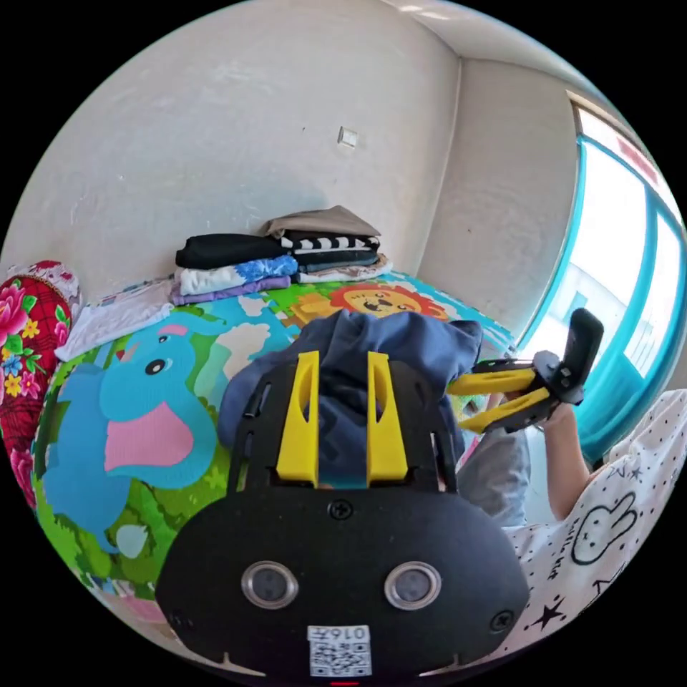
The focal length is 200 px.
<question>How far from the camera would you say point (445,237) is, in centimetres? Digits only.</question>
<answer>174.3</answer>
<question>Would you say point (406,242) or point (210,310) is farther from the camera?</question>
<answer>point (406,242)</answer>
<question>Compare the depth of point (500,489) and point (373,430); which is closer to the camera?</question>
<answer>point (373,430)</answer>
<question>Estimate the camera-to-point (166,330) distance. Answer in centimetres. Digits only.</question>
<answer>45.2</answer>
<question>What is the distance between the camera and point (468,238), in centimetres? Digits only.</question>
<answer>156.8</answer>
